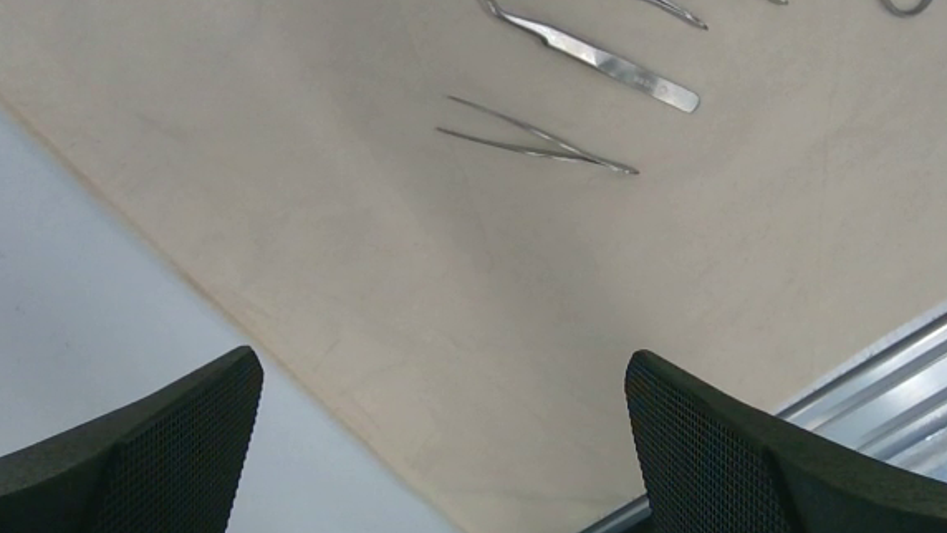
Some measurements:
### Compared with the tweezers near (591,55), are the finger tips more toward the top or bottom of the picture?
The finger tips are nearer the bottom of the picture than the tweezers near (591,55).

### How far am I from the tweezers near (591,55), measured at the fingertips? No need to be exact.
Something like 21 centimeters.

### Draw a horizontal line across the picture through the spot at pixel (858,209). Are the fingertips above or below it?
In the picture, the fingertips are below the spot at pixel (858,209).

